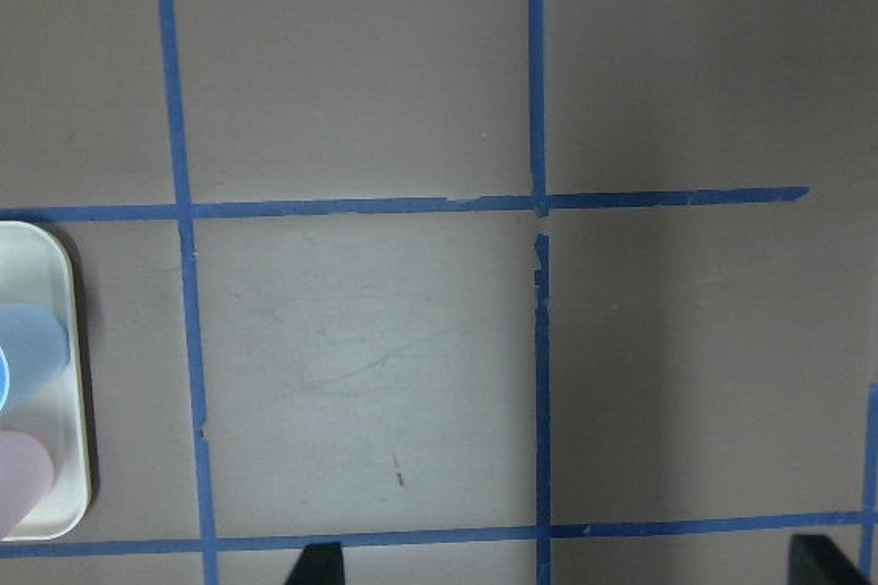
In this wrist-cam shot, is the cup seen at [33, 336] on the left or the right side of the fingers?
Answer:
left
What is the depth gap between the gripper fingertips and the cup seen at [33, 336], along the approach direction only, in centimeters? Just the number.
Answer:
29.9
